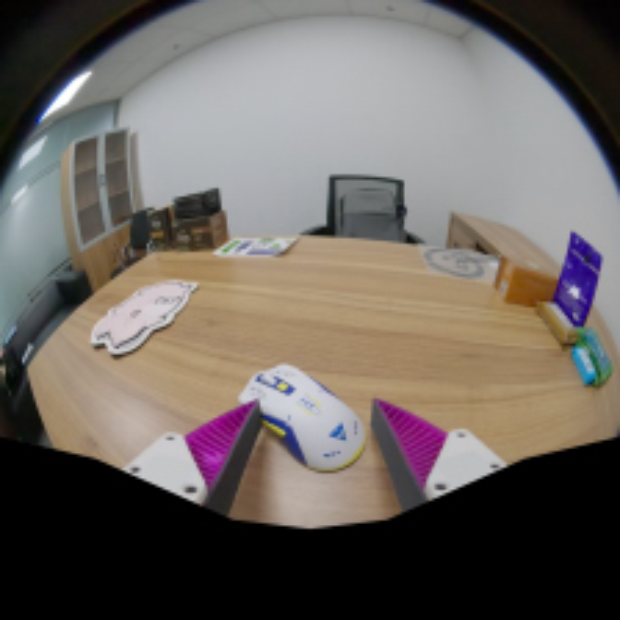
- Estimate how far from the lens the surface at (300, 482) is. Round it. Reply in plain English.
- Seen from the camera, the surface at (300, 482) lies at a depth of 0.15 m.
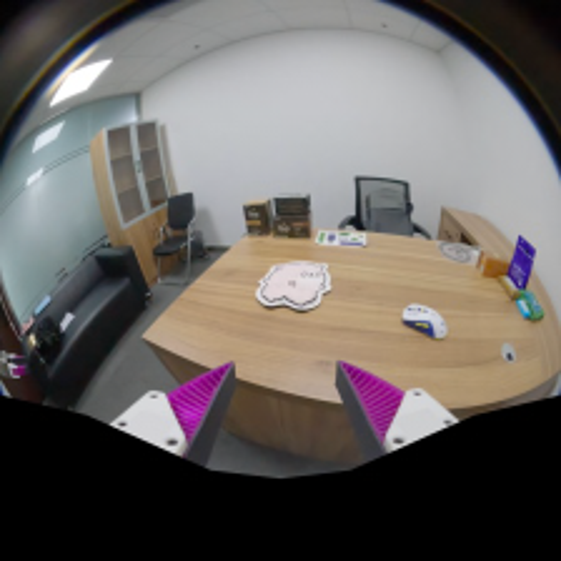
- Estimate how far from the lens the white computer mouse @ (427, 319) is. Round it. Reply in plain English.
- Seen from the camera, the white computer mouse @ (427, 319) lies at a depth of 0.39 m.
